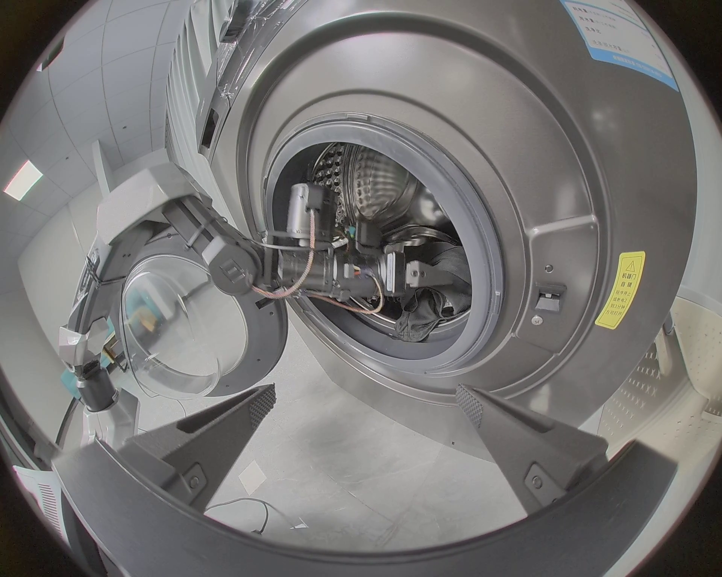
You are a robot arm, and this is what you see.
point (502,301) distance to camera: 4.7 inches
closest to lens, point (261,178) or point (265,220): point (261,178)
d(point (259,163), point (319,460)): 26.6 inches
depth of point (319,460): 16.7 inches
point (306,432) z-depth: 20.0 inches
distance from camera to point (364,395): 18.9 inches
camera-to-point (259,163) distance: 8.2 inches
